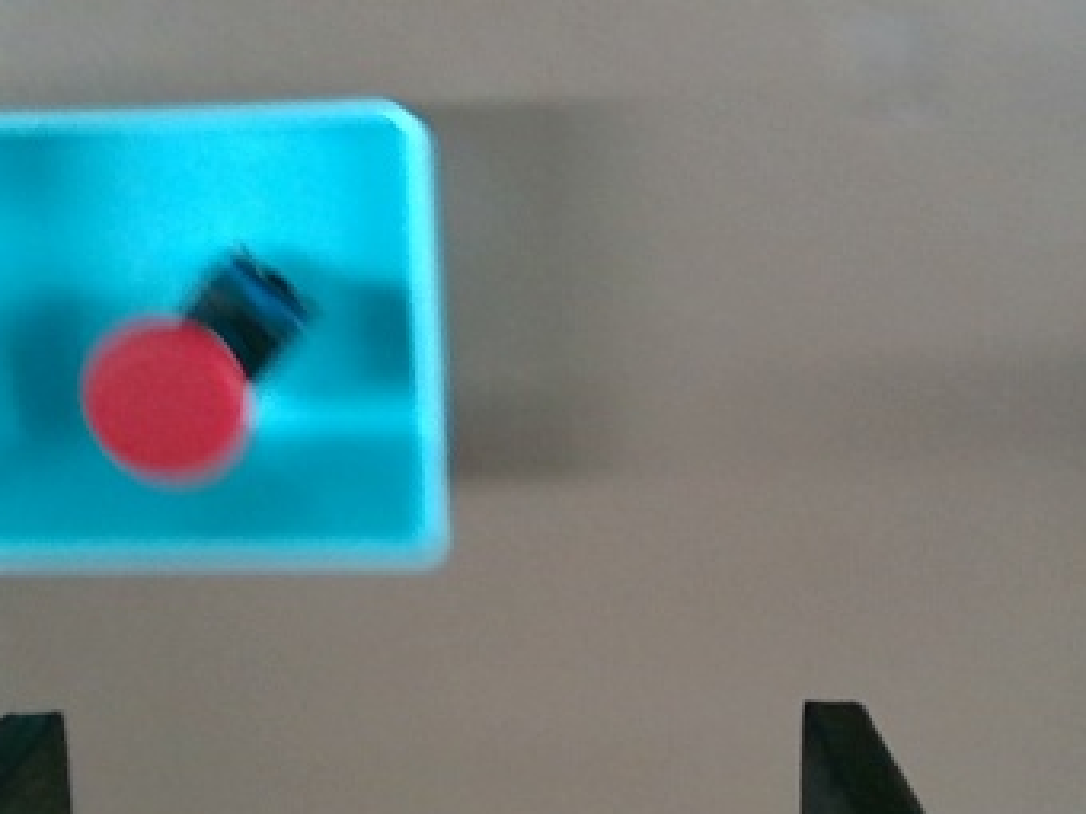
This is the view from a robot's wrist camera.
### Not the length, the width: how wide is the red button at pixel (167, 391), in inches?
about 1.5in

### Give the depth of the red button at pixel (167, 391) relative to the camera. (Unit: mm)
about 277mm

